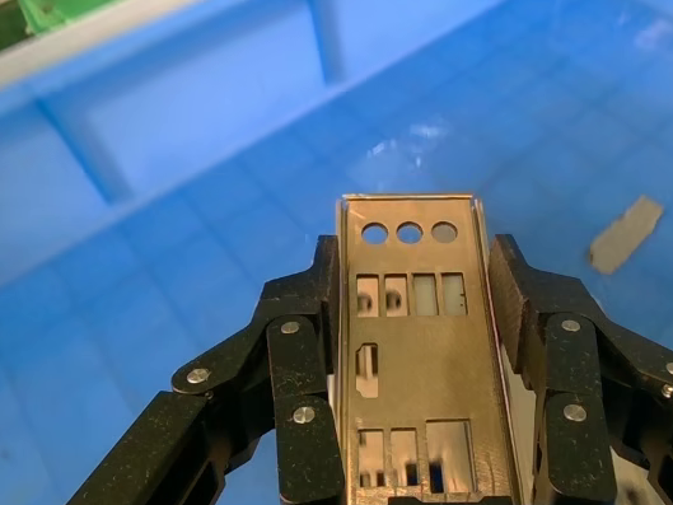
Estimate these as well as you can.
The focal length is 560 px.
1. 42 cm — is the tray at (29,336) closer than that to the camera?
yes
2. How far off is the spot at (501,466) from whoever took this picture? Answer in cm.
13.1 cm
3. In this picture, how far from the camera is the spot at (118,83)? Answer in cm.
22.2 cm
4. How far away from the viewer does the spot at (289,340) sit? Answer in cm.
11.5 cm
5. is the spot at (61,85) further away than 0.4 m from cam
no
